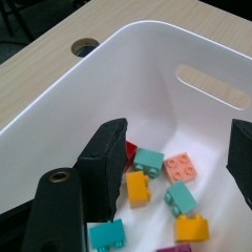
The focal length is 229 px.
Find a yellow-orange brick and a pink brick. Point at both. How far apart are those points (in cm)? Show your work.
Yellow-orange brick: at (139, 187), depth ≈ 24.0 cm
Pink brick: at (180, 168), depth ≈ 26.9 cm
Gap in the image plane ≈ 4.8 cm
Depth gap = 26.9 − 24.0 = 2.9 cm
Straight-line distance = √(gap in the image plane² + depth gap²) = √(4.8² + 2.9²) = 5.6 cm
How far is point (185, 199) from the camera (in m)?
0.238
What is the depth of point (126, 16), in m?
0.446
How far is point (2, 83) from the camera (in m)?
0.345
